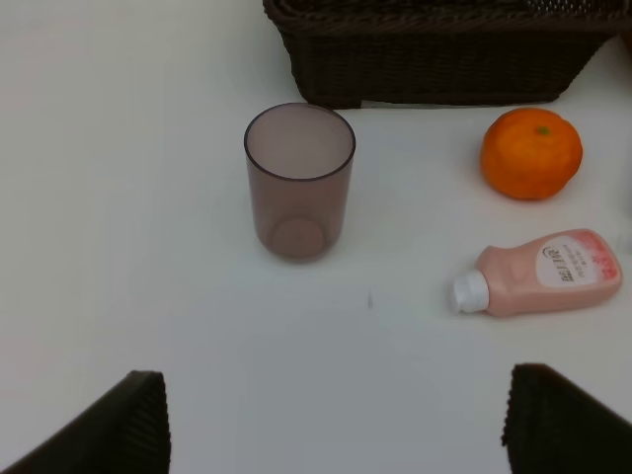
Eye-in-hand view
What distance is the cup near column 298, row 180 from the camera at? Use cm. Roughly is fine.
36 centimetres.
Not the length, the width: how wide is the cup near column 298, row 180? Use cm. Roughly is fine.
7 centimetres.
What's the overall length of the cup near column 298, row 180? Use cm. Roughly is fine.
11 centimetres.
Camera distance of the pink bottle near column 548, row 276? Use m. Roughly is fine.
0.40 metres.
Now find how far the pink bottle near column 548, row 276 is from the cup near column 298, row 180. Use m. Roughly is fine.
0.18 metres.
